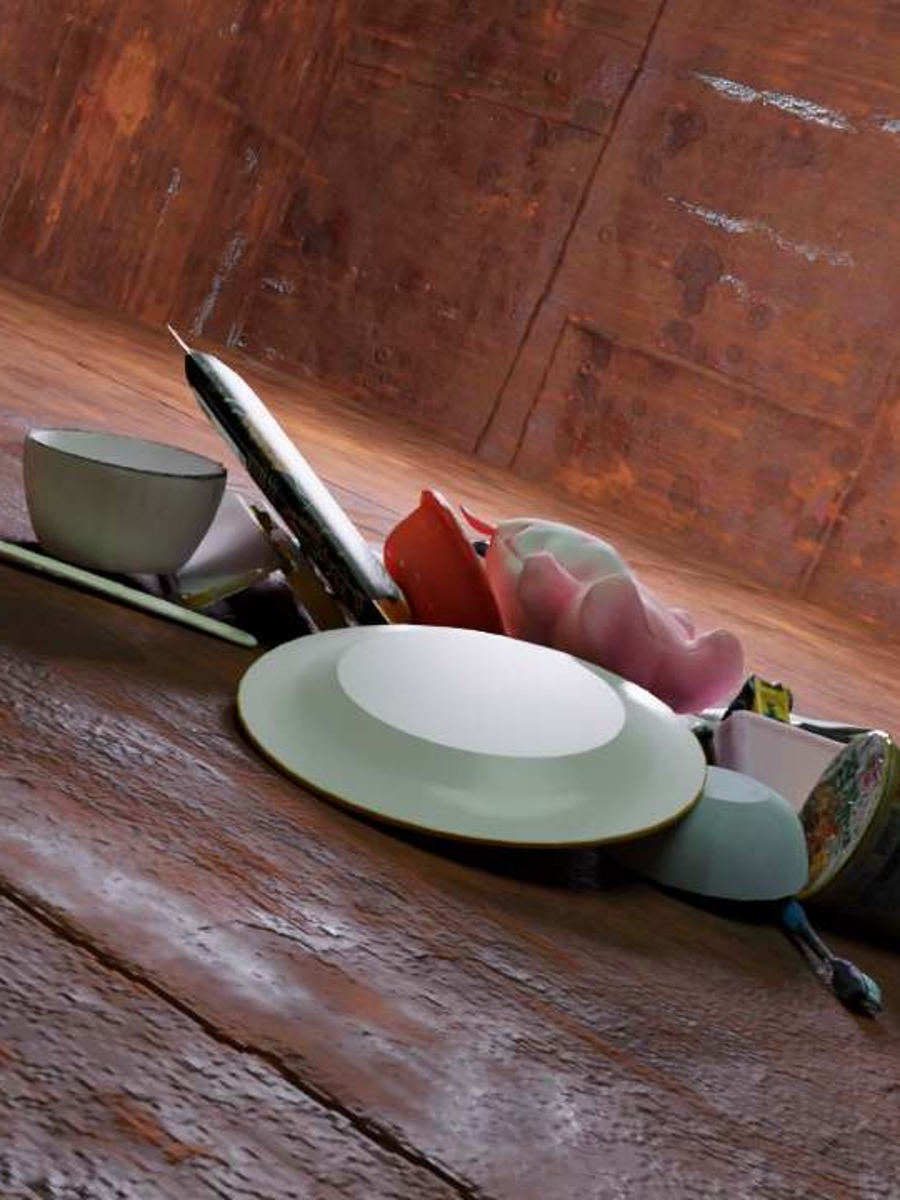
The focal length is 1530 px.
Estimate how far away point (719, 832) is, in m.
0.738
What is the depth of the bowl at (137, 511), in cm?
90.1
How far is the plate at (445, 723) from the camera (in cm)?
74.2
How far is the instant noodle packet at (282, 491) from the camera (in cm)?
93.1
